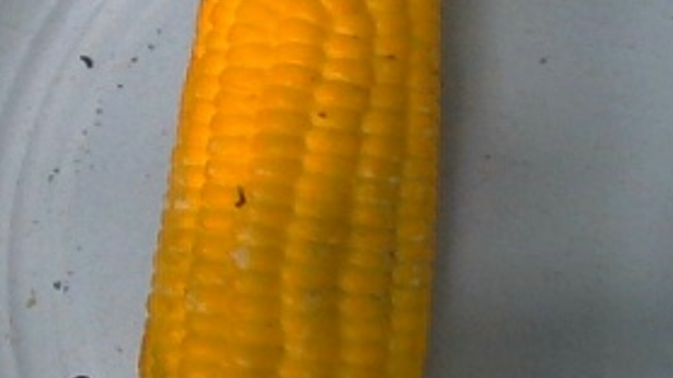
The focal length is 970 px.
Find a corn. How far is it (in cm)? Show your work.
Pixel: (284, 345)
Edge pixels: (158, 242), (433, 274)
Size in pixels = √((433 - 158)² + (274 - 242)²) = 277 px
Physical size ≈ 4.6 cm
Distance = focal length · physical size / size in pixels = 970 · 4.6 / 277 = 16.1 cm
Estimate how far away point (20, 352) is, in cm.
20.4
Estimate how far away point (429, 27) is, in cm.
16.8
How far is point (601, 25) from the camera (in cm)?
19.1
